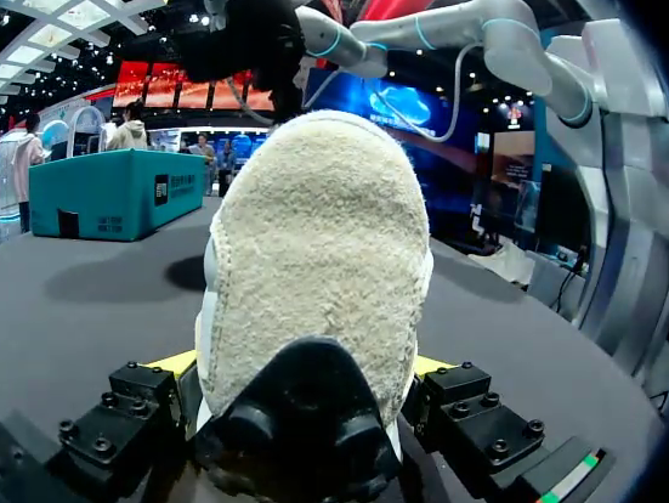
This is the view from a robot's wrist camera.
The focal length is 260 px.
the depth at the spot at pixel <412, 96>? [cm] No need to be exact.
About 229 cm.
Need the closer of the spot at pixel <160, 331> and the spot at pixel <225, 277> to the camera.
The spot at pixel <225, 277> is nearer the lens.
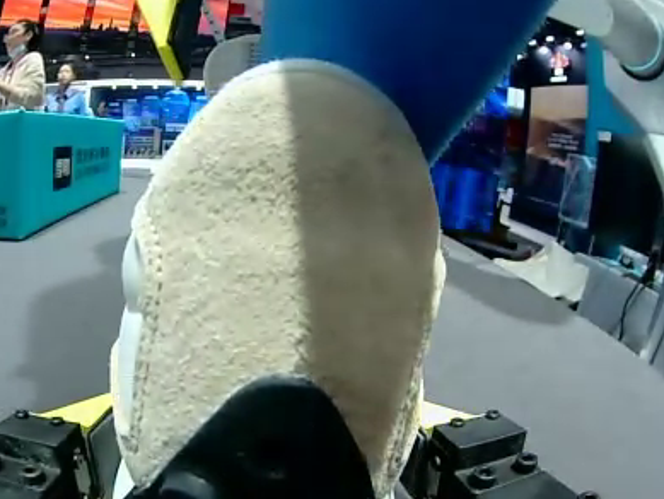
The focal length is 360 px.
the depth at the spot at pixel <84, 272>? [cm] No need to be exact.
About 24 cm.
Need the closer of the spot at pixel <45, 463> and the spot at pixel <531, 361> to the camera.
The spot at pixel <45, 463> is nearer the lens.
